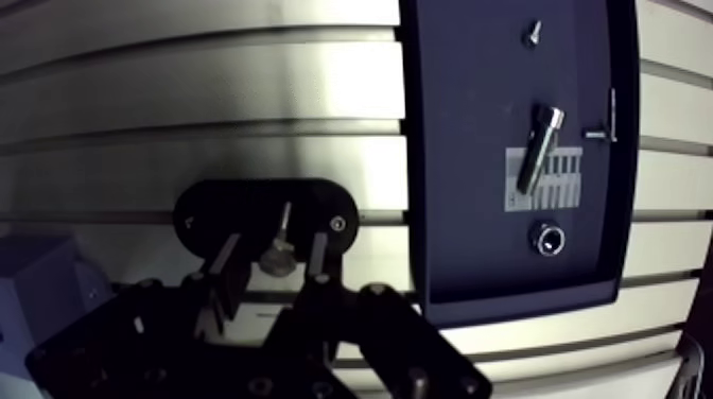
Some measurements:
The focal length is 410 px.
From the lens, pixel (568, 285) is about 21 centimeters away.
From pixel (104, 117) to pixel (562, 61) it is 27 centimeters.
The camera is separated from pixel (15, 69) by 19 centimeters.
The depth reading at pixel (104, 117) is 21 centimeters.
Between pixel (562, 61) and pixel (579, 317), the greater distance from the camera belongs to pixel (579, 317).
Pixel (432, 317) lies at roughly 21 centimeters from the camera.
